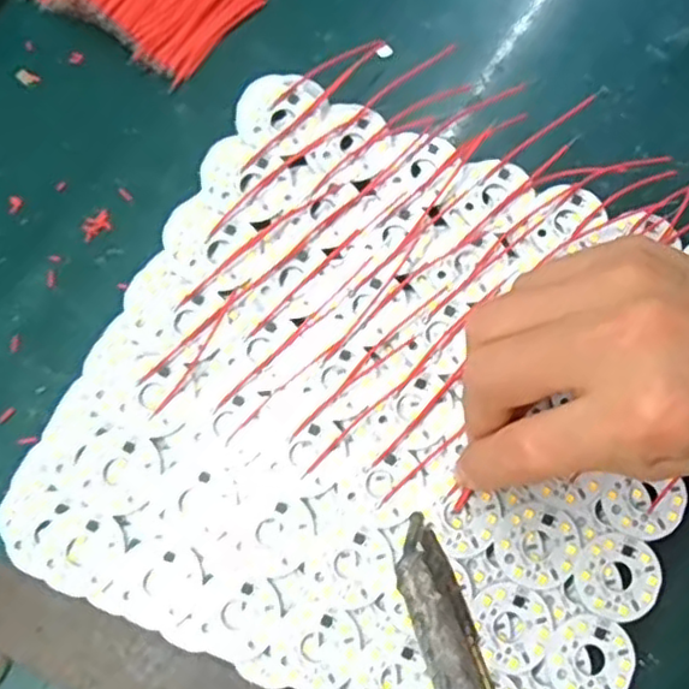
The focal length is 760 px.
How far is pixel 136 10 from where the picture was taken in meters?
0.36

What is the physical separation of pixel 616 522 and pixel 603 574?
0.02m

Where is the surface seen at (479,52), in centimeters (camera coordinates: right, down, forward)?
(6.2, -13.2, 34.9)

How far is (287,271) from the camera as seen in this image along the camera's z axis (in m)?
0.31

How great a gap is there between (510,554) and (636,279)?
112 millimetres

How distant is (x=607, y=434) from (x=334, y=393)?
116 mm

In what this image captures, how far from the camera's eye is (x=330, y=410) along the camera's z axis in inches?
11.50

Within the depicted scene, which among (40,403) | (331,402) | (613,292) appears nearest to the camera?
(613,292)

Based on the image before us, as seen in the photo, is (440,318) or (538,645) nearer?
(538,645)

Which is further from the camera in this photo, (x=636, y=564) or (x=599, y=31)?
(x=599, y=31)

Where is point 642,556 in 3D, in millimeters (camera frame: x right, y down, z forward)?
(109, 78, 265)

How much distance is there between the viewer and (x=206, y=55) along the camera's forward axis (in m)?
0.36

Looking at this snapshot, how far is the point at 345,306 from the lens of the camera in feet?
0.99

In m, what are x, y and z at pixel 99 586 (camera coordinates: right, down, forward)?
(-0.088, 0.088, 0.286)

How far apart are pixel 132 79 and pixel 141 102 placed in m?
0.01

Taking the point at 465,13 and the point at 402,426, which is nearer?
the point at 402,426

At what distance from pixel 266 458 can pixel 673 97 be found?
236 millimetres

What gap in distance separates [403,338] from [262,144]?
0.329ft

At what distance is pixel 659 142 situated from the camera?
32.7 centimetres

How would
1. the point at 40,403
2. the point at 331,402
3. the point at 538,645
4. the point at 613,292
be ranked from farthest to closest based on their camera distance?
the point at 40,403 > the point at 331,402 > the point at 538,645 > the point at 613,292

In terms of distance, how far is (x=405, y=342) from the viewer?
0.29 metres

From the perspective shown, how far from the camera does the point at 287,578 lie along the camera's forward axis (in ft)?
0.92

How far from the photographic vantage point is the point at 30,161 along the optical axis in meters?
0.36
